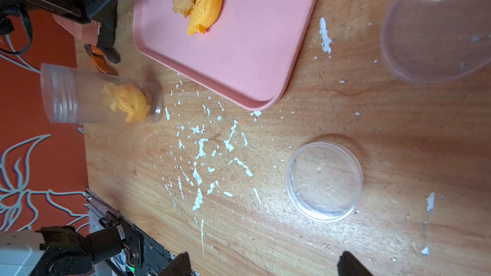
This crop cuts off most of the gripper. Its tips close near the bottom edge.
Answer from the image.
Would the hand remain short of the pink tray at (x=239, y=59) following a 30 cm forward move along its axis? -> no
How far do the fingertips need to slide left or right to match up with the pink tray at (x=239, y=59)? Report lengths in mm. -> 30 to the left
